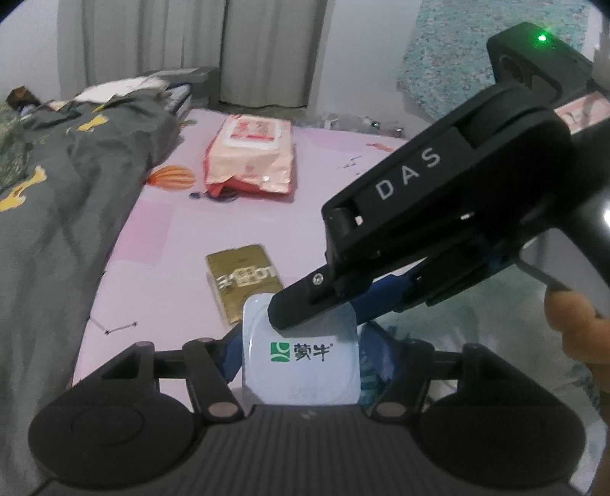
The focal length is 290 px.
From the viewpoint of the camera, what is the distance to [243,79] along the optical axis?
1.891 meters

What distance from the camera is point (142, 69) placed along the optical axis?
63.66 inches

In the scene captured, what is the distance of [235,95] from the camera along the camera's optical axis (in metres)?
1.989

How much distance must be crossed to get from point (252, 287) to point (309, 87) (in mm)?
2286

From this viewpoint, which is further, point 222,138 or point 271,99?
point 271,99

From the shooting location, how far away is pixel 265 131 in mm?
375

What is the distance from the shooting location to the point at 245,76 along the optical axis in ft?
6.162

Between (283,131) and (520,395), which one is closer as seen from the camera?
(520,395)

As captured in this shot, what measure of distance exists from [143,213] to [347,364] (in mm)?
269

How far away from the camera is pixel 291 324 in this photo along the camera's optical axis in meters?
0.125

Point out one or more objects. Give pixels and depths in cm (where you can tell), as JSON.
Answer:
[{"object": "pink sheet", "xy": [160, 229], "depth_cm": 27.0}, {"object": "grey blanket", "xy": [57, 214]}, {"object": "peach wipes pack", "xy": [252, 153], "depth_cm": 33.1}]

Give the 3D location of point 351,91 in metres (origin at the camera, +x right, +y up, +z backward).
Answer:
(0.312, 1.214, -1.804)

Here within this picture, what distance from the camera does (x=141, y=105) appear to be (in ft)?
1.165

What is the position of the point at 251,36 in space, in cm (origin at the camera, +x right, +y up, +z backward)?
(-43.1, 167.7, -163.5)

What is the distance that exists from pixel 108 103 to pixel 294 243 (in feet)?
1.475

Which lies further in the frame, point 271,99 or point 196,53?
point 271,99

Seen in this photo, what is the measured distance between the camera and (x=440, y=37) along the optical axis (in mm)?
1186

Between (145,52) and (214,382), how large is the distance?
8.319 ft
